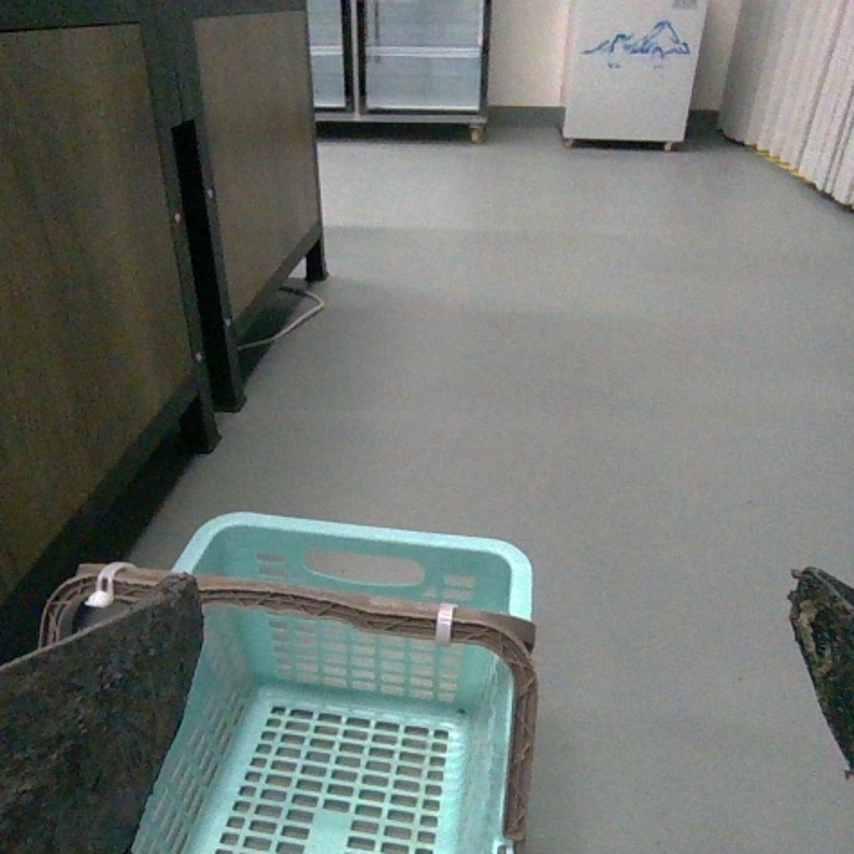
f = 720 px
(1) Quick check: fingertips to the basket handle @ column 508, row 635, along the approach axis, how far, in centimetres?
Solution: 20.6
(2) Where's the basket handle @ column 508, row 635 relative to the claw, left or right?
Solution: right
